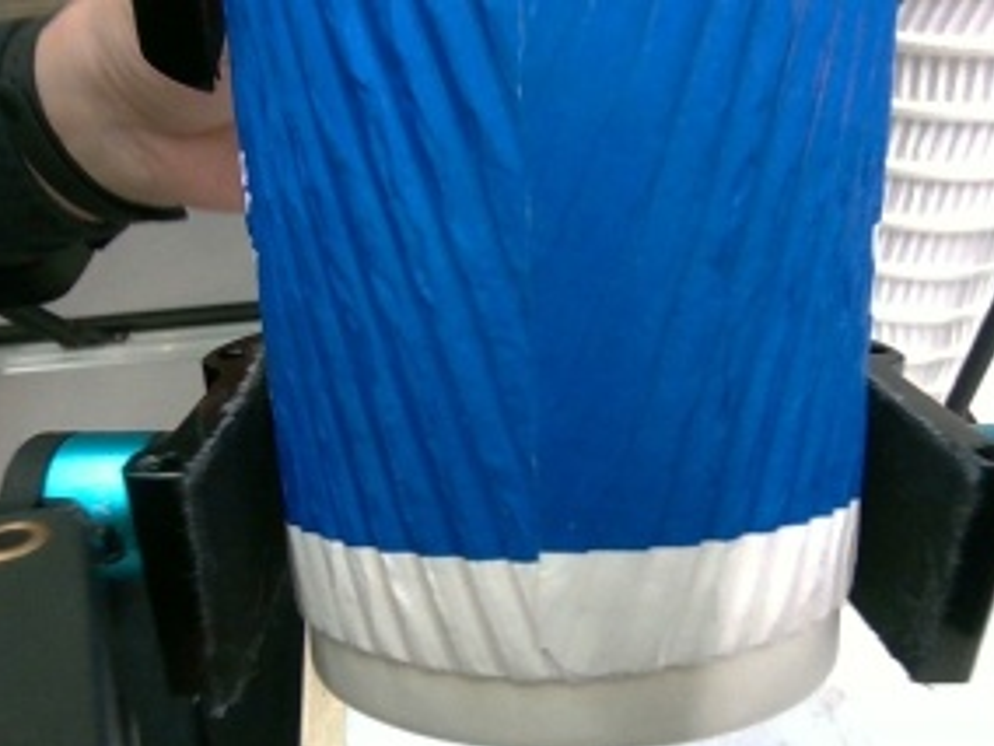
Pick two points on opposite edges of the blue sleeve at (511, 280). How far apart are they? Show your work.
Physical size ≈ 5.9 cm
Edge pixels: (260, 280), (869, 280)
Size in pixels = 869 − 260 = 609 px
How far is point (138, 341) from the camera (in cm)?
155.3
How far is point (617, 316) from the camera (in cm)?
6.3
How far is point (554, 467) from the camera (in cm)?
6.8
